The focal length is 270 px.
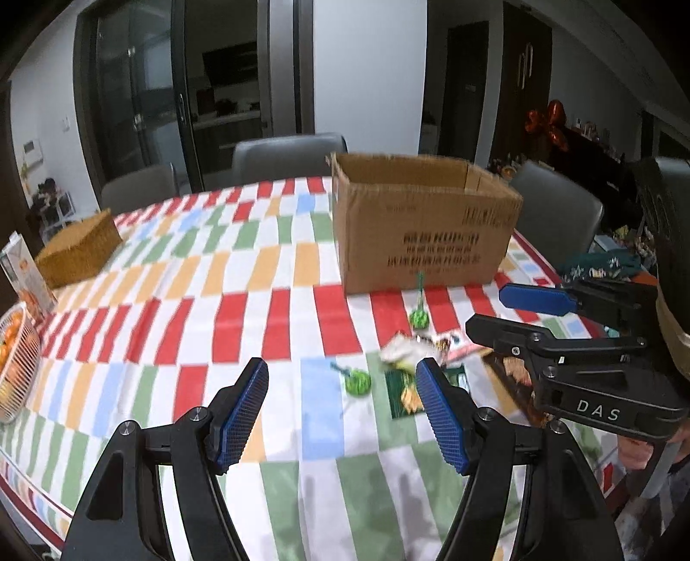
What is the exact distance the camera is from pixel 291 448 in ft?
0.67

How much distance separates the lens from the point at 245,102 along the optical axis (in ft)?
8.49

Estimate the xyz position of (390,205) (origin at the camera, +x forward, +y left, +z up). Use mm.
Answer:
(256, -50, 90)

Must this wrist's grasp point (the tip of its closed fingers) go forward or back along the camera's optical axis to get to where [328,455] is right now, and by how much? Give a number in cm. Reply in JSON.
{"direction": "forward", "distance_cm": 7.2}

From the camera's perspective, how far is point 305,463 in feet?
0.64

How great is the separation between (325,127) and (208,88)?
273.3 cm

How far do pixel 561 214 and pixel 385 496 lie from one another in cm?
88.3

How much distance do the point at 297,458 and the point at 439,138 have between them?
150.02 inches

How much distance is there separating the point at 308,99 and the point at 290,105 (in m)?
0.17

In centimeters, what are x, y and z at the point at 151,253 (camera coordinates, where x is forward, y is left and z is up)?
(43.3, 38.5, 8.2)

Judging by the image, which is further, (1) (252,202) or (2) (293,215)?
(1) (252,202)

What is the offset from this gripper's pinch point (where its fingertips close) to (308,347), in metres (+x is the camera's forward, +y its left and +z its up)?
(0.157, 0.037, -0.024)

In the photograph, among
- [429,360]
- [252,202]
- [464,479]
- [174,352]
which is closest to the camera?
[429,360]

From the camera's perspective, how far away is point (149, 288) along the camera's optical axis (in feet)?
1.18

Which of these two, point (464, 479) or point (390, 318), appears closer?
point (464, 479)

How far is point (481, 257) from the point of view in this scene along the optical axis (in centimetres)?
31.8

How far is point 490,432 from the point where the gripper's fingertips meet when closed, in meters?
0.08

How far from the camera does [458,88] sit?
224.3cm

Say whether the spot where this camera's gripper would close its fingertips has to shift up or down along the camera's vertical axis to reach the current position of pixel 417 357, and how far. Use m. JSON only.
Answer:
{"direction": "down", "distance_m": 0.026}

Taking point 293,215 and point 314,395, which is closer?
point 314,395

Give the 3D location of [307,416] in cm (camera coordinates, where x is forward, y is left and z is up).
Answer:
(22.9, 3.2, -11.5)

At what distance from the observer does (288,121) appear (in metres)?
1.27

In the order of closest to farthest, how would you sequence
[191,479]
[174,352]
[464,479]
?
[191,479], [464,479], [174,352]

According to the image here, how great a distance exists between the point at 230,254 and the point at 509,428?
1.451ft

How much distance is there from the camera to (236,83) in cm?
239.3

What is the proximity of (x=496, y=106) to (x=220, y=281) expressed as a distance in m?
2.71

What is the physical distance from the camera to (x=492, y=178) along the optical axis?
0.32 meters
